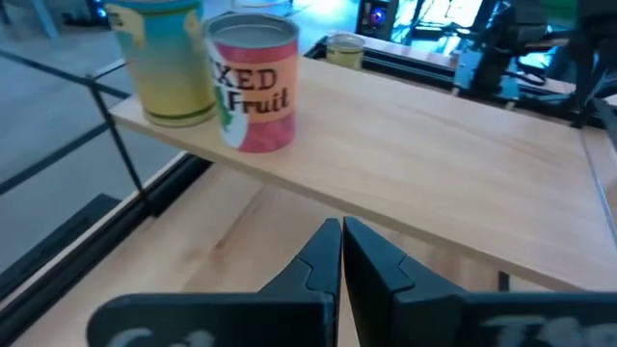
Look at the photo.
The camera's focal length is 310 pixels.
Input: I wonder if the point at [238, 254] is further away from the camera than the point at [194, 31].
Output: yes
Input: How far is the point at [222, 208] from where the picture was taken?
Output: 15.4 in
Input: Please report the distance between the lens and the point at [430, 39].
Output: 103.3 in
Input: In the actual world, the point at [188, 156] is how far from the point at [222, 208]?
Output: 3.8 in
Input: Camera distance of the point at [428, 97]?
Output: 13.1 in
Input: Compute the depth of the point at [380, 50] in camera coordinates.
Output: 29.6 in
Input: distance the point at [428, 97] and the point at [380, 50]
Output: 18.7 in
